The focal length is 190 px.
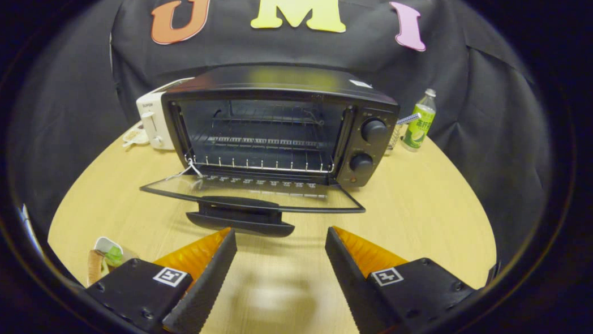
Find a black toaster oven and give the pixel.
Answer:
(283, 124)

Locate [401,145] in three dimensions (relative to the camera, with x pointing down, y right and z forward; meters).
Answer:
(-0.071, 0.317, 0.491)

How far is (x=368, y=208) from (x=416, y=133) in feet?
1.012

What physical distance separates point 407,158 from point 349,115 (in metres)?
0.318

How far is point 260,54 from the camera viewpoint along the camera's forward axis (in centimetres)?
53.5

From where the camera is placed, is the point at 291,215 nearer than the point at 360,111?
No

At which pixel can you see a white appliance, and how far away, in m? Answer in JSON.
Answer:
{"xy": [153, 118], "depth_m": 0.303}

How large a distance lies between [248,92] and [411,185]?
1.251 feet

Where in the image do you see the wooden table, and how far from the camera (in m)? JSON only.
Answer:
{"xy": [424, 219], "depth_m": 0.283}

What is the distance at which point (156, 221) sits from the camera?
22.8cm

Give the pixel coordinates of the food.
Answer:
(105, 260)

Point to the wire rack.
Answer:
(260, 153)

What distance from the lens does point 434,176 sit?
1.275 feet

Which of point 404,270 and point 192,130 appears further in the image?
point 192,130

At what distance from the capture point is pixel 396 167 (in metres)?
0.405

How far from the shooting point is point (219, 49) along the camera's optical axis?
1.639ft

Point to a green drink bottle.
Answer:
(420, 121)

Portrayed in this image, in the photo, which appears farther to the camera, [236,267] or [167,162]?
[167,162]

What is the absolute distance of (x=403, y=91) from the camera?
0.661 m

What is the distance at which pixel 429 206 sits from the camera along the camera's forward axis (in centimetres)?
31.0

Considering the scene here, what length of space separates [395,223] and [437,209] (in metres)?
0.132

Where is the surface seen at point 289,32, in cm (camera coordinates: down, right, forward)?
(-55.5, -1.0, 49.7)

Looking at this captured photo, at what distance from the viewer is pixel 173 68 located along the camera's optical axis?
0.505m
